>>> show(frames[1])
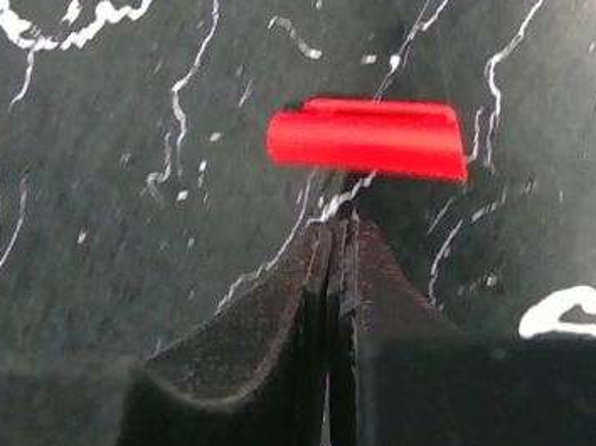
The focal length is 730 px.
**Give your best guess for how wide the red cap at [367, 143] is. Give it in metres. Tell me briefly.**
About 0.016m.

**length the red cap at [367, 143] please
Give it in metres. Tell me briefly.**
Maybe 0.041m.

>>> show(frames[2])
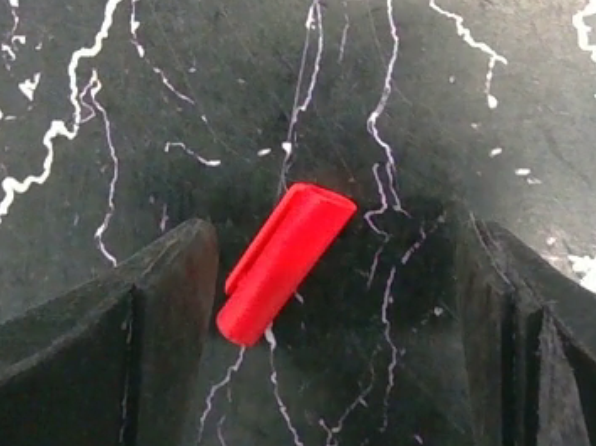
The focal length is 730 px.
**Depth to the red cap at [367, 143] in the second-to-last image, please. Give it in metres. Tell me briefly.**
0.147m, roughly.

